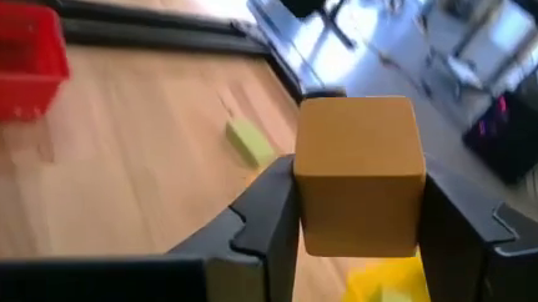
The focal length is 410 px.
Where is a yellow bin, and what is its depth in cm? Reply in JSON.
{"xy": [398, 275], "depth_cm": 38.9}
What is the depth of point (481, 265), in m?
0.06
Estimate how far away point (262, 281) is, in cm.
6.4
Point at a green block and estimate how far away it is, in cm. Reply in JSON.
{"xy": [246, 137], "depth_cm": 46.3}
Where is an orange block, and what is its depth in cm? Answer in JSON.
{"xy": [360, 160], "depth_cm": 9.3}
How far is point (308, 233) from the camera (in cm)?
10.2
